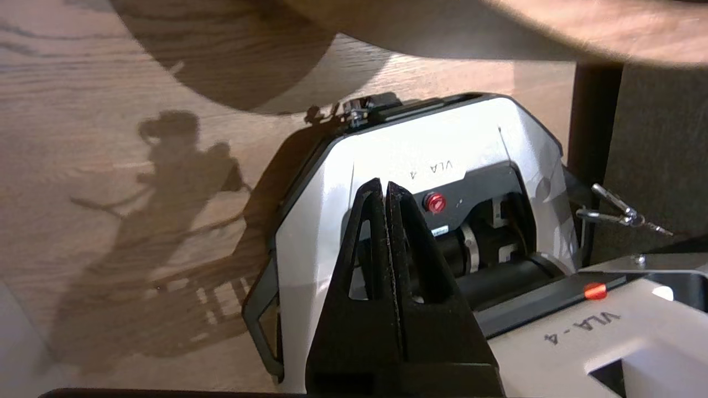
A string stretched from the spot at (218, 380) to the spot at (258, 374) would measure 3.8 inches.
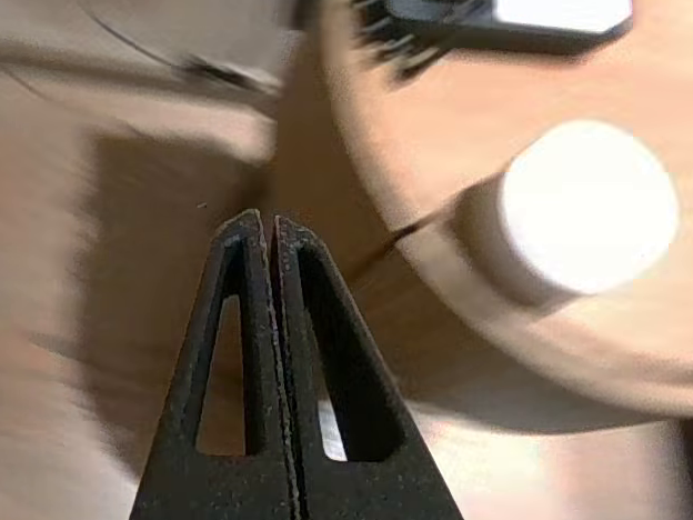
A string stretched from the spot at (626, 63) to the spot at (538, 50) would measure 2.2 inches.
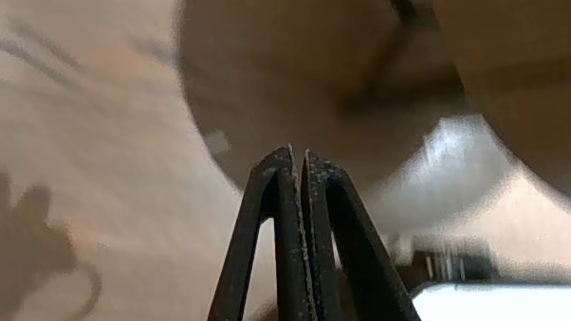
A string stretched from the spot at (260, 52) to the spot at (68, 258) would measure 15.4 inches.
